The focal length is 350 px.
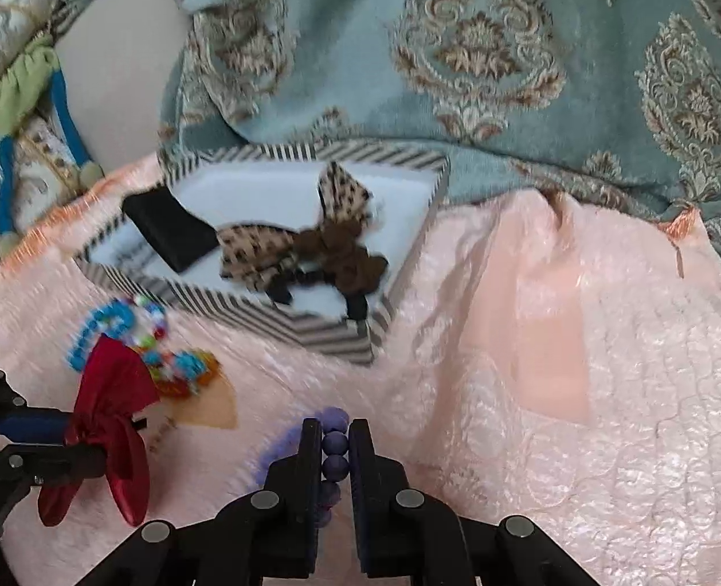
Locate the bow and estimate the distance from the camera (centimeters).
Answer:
(112, 393), 12.8 centimeters

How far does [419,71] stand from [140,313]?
0.381 m

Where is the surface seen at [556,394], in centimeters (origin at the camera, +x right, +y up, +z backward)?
(11.1, -5.2, -17.0)

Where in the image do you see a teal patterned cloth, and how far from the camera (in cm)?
(438, 49), 33.1 cm

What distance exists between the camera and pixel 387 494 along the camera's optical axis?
0.078 m

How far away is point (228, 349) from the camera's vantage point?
21.4 cm

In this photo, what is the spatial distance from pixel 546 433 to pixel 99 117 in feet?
3.053

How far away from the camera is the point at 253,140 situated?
1.480 feet

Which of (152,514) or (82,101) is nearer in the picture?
(152,514)

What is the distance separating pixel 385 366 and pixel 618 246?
252 mm

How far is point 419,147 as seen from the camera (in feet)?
1.229

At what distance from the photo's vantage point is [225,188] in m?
0.394

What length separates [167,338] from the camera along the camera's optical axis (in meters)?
0.226

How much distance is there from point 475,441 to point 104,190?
716 mm

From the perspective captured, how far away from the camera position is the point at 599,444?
0.143 m

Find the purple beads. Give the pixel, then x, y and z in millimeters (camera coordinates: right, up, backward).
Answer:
[336, 467], at (-7, -53, -99)

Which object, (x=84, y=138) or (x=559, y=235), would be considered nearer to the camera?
(x=559, y=235)

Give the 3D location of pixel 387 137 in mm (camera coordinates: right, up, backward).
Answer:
(34, 183, -387)

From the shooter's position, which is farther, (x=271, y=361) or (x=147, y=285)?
(x=147, y=285)

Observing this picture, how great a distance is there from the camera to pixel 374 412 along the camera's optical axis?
0.172m
